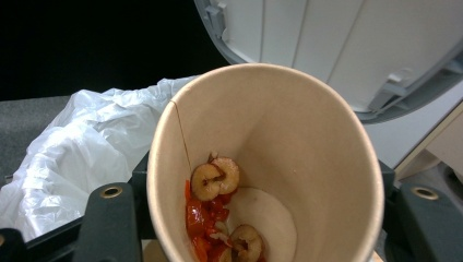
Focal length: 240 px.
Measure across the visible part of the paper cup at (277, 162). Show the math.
Real size ≈ 6.9 cm
Edges: (149, 162), (377, 162)
Apparent size = 377 - 149 = 228 px
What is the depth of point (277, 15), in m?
0.193
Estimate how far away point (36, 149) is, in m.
0.143
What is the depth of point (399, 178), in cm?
145.0
